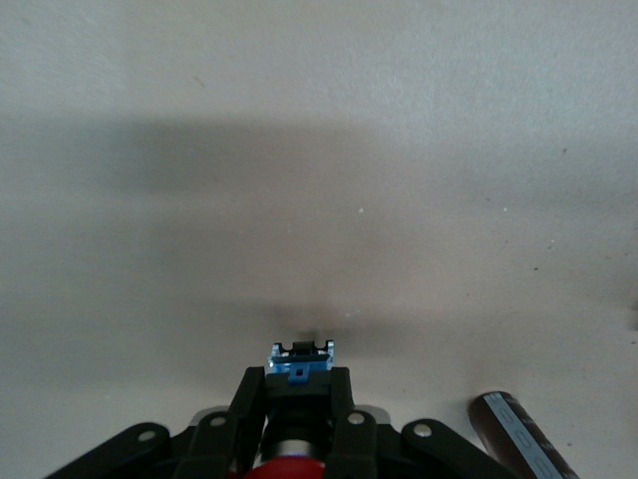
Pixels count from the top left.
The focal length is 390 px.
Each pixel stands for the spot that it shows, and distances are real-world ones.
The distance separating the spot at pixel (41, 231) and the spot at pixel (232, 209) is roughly 96mm.
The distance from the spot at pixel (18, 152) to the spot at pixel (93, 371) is 120mm.
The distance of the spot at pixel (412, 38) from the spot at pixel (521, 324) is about 150mm.
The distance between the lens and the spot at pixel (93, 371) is 213mm.
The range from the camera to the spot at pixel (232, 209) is 183mm.
